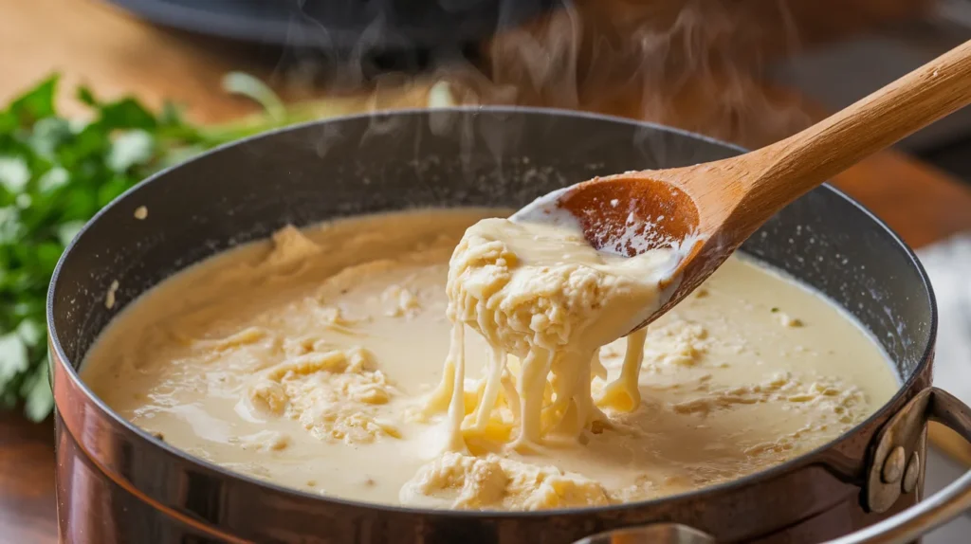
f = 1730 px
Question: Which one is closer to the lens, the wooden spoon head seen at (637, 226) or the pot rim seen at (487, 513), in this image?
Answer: The pot rim.

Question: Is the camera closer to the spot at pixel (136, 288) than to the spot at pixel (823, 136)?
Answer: No.

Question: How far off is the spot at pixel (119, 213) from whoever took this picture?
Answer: About 54.7 cm.

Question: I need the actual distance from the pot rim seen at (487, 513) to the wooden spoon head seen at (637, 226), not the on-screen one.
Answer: About 14.5 cm.

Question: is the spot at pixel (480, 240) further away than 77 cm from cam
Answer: No.

